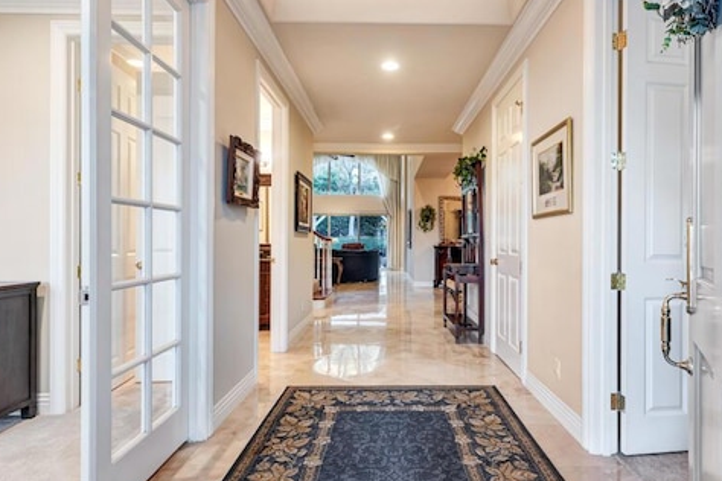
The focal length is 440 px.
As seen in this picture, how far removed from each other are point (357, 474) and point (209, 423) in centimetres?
93

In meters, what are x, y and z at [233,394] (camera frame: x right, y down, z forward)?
(-0.80, 0.99, 2.85)

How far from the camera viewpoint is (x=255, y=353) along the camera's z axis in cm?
330

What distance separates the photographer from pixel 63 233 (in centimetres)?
285

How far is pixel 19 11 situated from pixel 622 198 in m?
3.71

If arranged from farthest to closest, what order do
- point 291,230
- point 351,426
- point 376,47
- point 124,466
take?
1. point 291,230
2. point 376,47
3. point 351,426
4. point 124,466

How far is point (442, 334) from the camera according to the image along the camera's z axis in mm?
5063

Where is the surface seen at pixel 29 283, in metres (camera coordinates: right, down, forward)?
(-1.97, 0.26, 2.76)

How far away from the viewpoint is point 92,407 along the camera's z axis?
1.63 metres

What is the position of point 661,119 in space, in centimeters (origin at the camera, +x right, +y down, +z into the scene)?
(154, -62, 212)

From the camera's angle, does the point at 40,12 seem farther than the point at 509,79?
No

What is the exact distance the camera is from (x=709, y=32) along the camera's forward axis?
797 mm

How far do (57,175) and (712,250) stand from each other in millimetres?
3315

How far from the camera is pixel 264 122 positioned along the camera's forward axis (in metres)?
6.04

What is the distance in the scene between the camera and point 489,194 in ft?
14.6

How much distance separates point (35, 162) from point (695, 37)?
3394mm

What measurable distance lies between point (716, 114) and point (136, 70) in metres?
2.14

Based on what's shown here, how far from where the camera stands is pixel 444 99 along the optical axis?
477cm

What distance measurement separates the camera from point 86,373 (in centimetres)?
164

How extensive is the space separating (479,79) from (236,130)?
2.47 meters

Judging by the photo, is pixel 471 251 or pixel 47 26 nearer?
pixel 47 26

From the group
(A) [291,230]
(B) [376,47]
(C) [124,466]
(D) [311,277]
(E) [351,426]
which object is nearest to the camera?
(C) [124,466]
